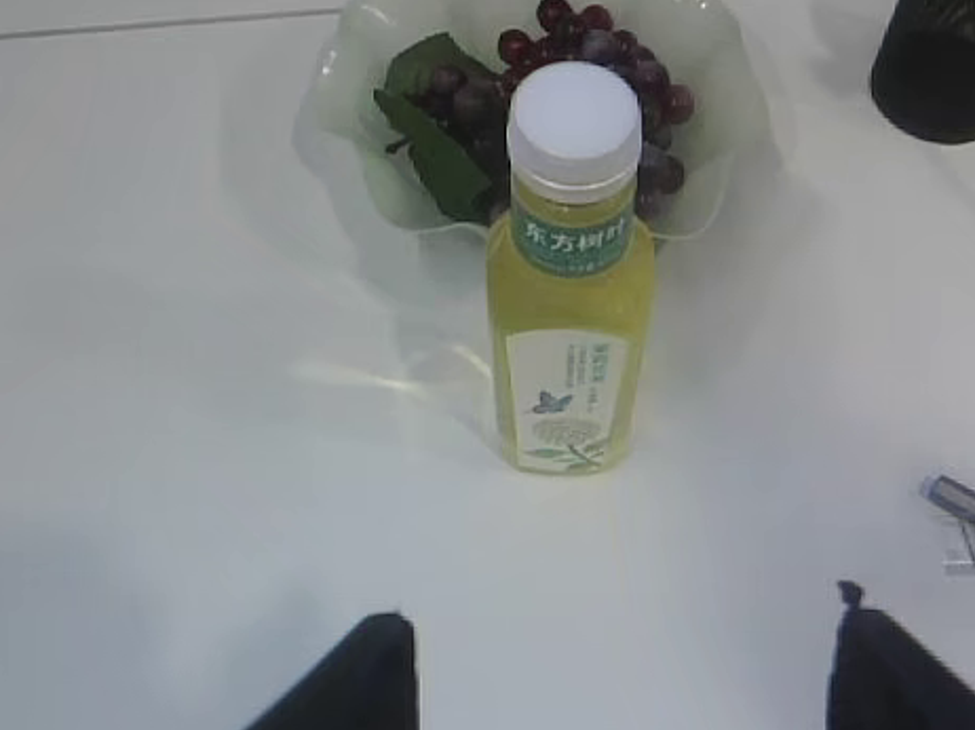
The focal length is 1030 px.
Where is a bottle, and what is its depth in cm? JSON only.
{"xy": [572, 252], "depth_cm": 33.6}
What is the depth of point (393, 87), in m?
0.505
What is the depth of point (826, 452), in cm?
48.9
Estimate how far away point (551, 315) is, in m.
0.357
